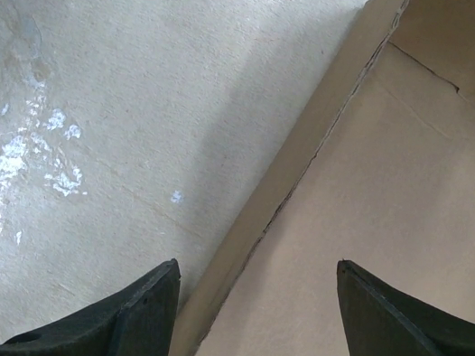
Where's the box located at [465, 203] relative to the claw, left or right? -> right
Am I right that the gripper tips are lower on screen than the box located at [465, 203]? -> yes
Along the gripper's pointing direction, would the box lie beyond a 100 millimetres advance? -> no
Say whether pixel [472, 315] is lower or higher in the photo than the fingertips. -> lower
